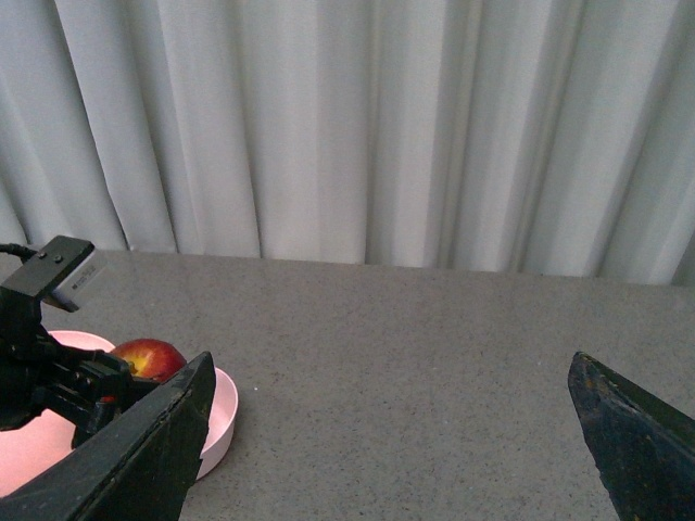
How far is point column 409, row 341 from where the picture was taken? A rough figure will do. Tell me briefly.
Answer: The range from the camera to point column 409, row 341 is 55 cm.
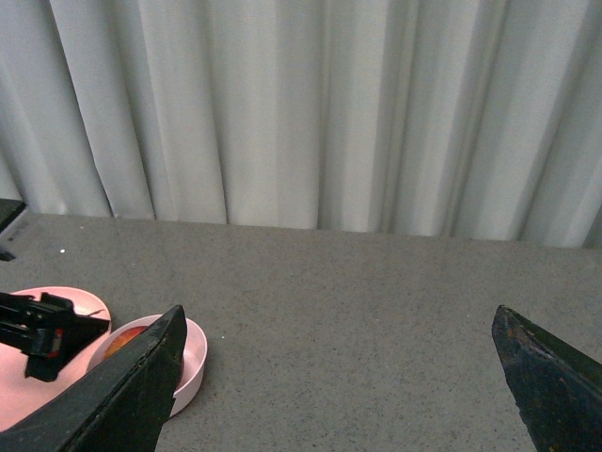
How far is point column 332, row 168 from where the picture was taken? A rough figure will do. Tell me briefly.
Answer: The range from the camera to point column 332, row 168 is 68 cm.
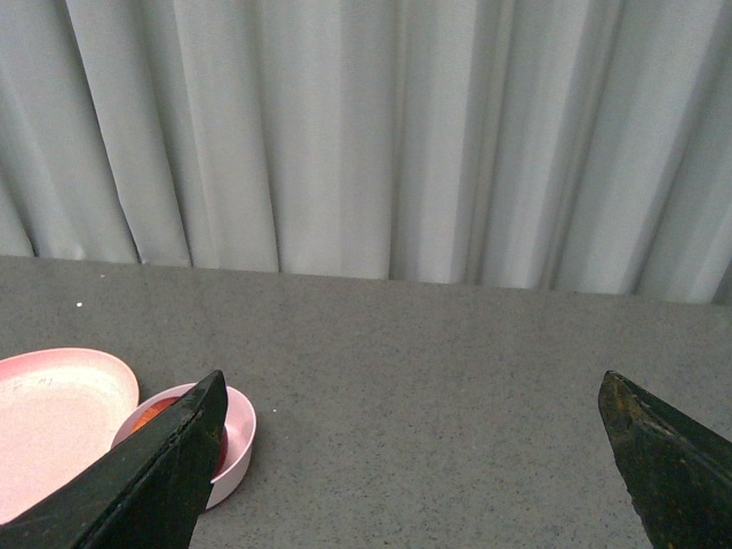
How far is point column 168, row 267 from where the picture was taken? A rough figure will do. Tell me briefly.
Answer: The range from the camera to point column 168, row 267 is 74 cm.
